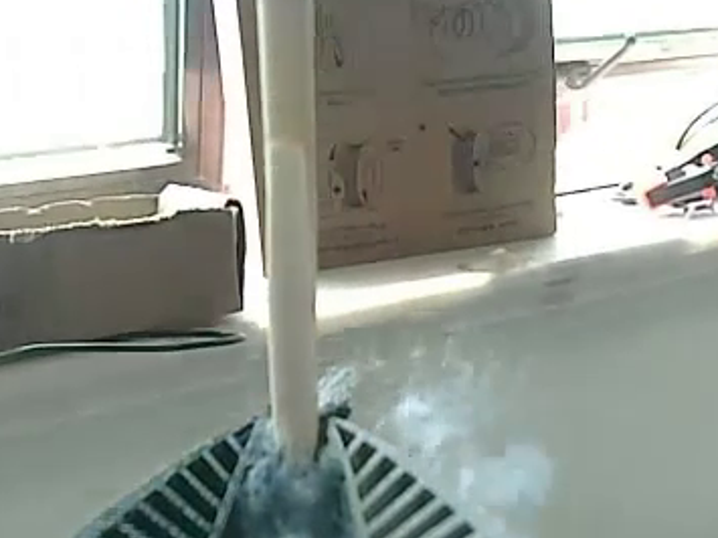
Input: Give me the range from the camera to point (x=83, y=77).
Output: 723 millimeters
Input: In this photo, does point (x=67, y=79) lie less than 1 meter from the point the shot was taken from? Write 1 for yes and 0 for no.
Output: 1
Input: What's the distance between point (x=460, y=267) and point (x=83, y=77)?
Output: 389 millimeters
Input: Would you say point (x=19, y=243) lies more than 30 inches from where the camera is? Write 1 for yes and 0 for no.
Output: 0
